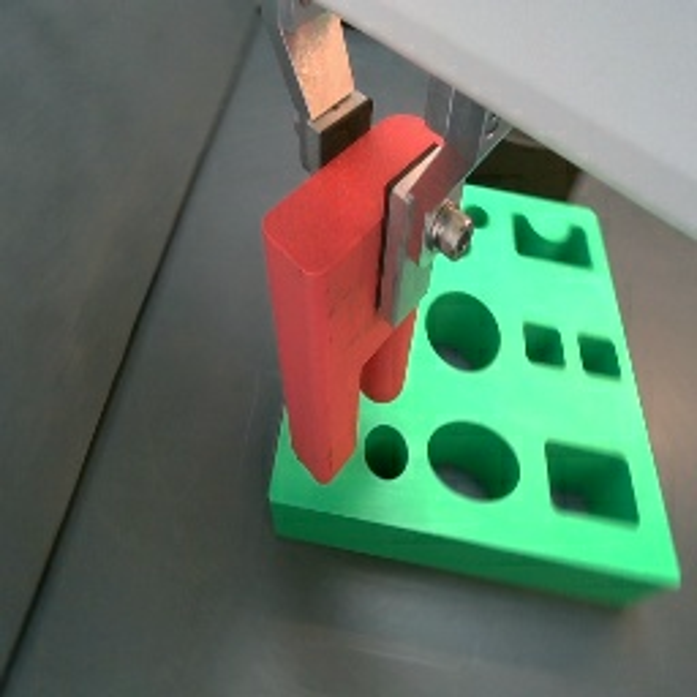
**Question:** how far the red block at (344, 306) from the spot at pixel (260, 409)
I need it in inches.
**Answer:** Roughly 8.0 inches

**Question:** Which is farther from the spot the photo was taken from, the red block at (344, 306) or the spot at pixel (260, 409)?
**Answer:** The spot at pixel (260, 409)

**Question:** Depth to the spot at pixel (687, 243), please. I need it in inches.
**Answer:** Roughly 16.7 inches

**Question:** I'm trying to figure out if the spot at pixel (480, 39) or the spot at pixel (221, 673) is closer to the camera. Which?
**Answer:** The spot at pixel (480, 39)

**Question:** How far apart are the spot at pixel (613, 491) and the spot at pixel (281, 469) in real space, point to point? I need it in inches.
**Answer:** Roughly 8.3 inches

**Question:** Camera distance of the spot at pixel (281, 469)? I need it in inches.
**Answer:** Roughly 9.7 inches

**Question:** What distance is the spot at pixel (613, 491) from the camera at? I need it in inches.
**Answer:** Roughly 10.6 inches

